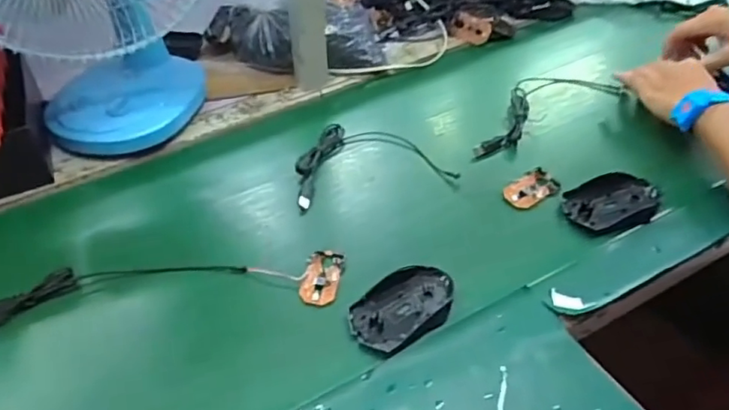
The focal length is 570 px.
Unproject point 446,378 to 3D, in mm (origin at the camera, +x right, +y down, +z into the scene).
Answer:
(70, 153, 508)

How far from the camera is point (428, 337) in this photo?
1.769 feet

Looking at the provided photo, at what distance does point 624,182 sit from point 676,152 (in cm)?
11.3

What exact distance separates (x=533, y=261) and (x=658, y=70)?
1.076ft

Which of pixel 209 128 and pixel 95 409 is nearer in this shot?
pixel 95 409

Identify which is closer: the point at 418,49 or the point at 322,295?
the point at 322,295

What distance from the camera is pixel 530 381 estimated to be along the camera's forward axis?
50.9cm

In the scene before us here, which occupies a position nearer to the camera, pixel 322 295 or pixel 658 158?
pixel 322 295

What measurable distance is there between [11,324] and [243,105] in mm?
410

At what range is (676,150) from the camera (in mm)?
758

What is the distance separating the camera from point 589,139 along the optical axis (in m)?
0.796

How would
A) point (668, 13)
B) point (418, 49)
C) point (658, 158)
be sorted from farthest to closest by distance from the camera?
point (668, 13) > point (418, 49) > point (658, 158)

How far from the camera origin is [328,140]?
755 mm

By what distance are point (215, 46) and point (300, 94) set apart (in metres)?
0.206

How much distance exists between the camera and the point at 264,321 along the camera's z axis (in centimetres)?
58.0

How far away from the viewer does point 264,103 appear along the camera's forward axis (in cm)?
80.4

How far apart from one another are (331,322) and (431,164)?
265 millimetres

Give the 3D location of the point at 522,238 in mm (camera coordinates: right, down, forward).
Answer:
(169, 36, 634)

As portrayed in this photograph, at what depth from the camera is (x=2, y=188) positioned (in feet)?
2.144

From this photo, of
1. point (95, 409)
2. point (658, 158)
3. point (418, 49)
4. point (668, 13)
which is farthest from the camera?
point (668, 13)

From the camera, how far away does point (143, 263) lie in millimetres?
750

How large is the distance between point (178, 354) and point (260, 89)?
16.13 inches

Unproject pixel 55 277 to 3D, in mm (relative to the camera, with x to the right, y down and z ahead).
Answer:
(-324, 76, 565)
